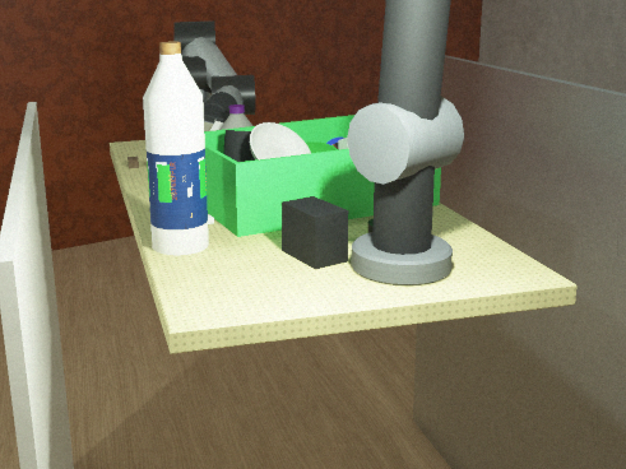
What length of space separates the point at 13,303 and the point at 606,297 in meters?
1.114

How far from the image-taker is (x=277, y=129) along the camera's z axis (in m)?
1.380

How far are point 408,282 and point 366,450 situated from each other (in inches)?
54.22

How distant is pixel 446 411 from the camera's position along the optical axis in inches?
88.50

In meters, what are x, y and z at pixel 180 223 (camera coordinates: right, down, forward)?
(-0.196, -0.016, 1.158)

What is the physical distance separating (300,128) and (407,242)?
523 mm

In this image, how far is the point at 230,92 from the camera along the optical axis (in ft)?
5.579

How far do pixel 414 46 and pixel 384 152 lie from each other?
13.7cm

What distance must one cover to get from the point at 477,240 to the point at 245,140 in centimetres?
42.7

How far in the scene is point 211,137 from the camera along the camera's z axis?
1451 millimetres

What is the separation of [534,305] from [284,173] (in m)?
0.421

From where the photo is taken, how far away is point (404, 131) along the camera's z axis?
99.8 cm

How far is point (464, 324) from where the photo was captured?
6.864 feet

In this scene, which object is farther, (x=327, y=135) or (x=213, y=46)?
(x=213, y=46)

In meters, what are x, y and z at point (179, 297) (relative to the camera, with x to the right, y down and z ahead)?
(-0.175, 0.083, 1.026)

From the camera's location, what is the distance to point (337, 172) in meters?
1.302

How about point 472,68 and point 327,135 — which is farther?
point 472,68

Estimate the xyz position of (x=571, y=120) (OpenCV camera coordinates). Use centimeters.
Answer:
(49.2, -22.0, 158.1)

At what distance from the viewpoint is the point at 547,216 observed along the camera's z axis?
5.554 ft

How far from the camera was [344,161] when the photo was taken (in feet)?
4.274
